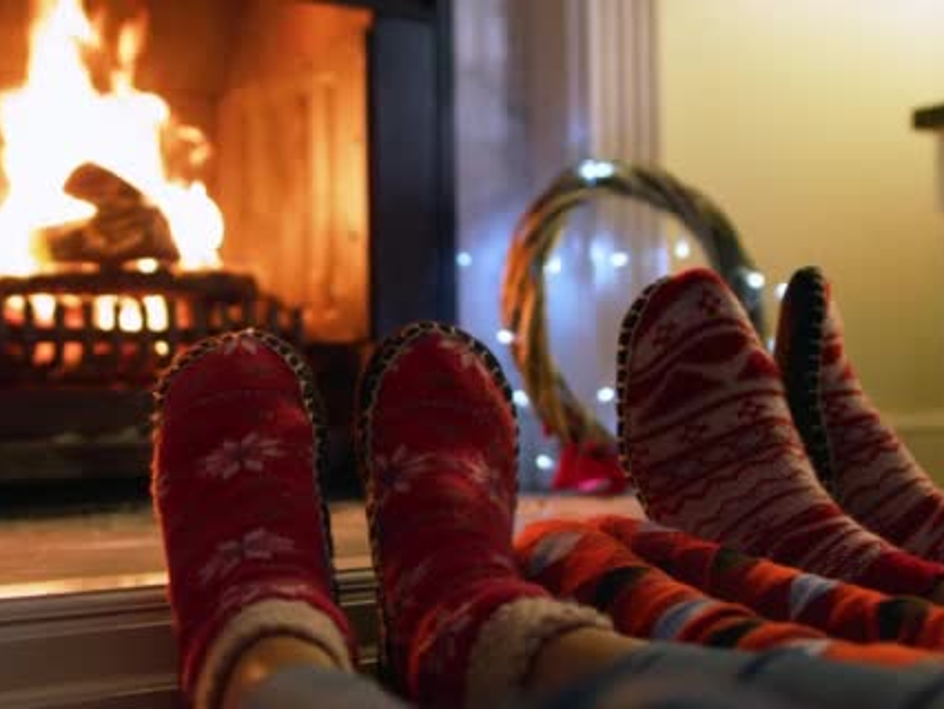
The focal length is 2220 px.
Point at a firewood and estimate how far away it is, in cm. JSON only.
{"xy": [109, 224], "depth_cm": 398.1}
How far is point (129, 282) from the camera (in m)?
3.980
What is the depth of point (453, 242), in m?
4.161
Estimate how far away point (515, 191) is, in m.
4.285
